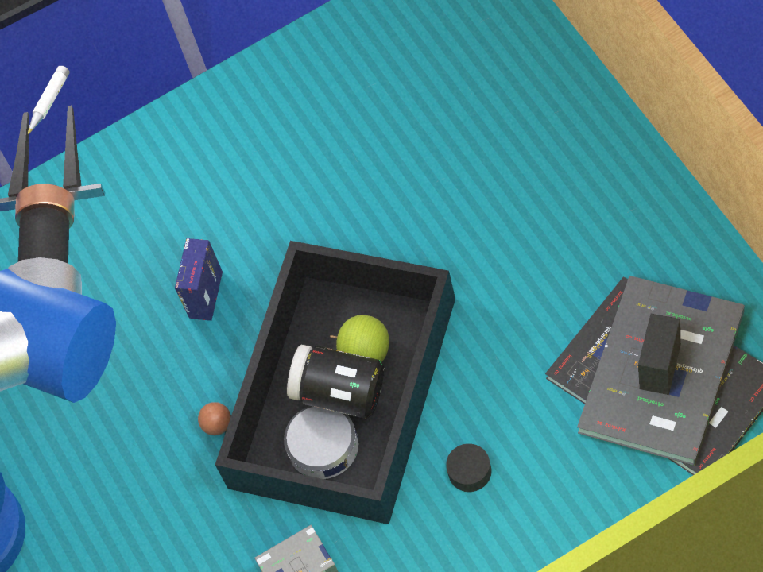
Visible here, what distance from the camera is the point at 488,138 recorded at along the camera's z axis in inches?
106.32

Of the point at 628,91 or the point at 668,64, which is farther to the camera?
the point at 628,91

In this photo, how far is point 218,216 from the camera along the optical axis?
2702 mm

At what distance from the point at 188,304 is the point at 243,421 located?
0.185 m

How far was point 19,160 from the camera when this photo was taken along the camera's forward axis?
235.7 cm

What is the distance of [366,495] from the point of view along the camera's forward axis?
2.420 meters

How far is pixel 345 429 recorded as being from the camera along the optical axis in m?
2.501

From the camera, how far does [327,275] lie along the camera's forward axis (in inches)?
103.10

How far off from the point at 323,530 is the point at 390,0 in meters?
0.743

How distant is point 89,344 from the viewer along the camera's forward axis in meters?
2.208

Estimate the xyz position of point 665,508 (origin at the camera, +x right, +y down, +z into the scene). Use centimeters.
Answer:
(24.2, 19.0, 182.0)

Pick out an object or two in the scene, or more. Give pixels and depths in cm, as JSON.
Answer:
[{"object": "cap", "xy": [468, 467], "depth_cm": 247.3}, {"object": "book", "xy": [692, 380], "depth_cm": 247.6}]

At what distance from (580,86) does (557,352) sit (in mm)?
375

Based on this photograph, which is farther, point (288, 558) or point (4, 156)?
point (4, 156)

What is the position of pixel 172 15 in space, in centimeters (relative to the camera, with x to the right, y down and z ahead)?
(-34.8, -45.0, 355.2)

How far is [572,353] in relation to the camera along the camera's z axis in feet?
8.307

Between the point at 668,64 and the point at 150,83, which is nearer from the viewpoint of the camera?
the point at 668,64

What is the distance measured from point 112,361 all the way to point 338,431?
0.318 meters
